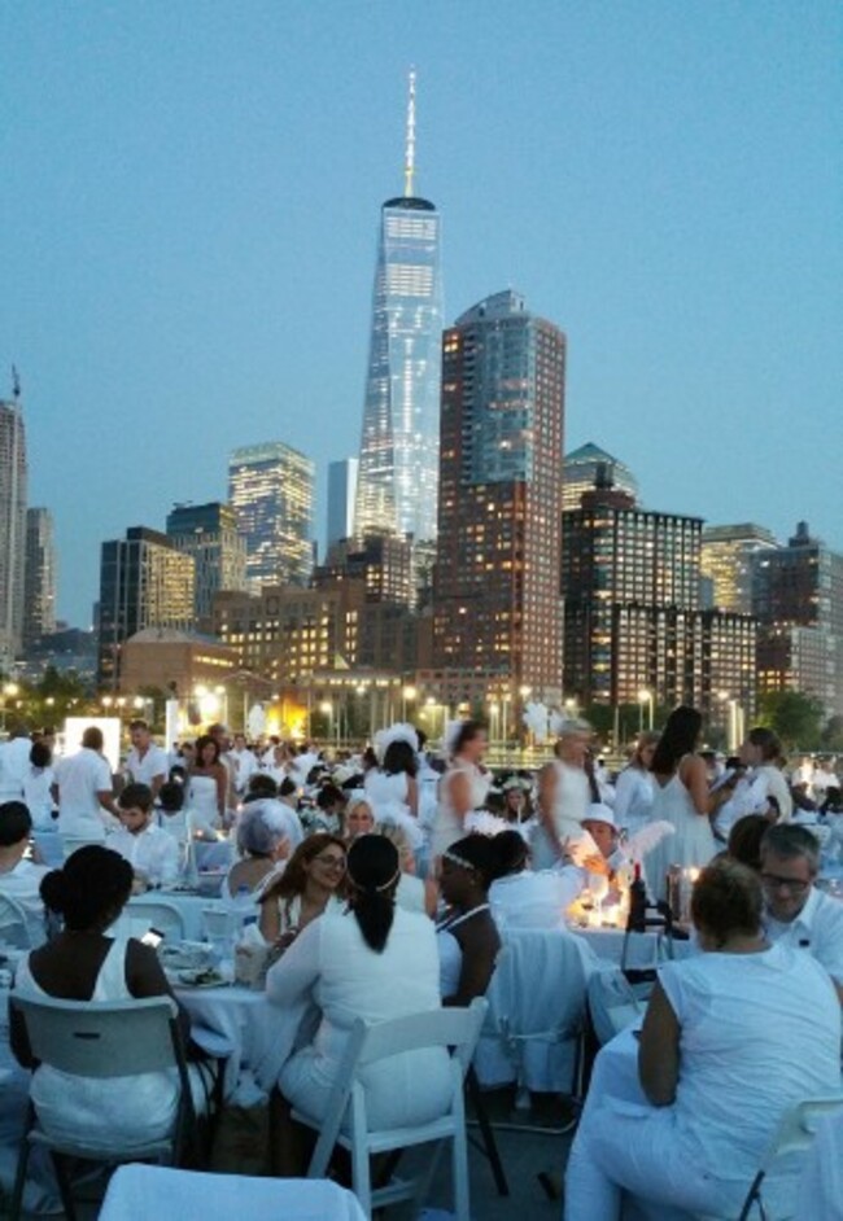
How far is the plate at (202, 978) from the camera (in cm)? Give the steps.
Edges: (178, 976), (232, 978)
Real size ≈ 20.7 cm
Apparent size = √((232 - 178)² + (978 - 976)²) = 54 px
Focal length ≈ 1390 px
Depth = focal length · real size / apparent size = 1390 · 20.7 / 54 = 532.8 cm
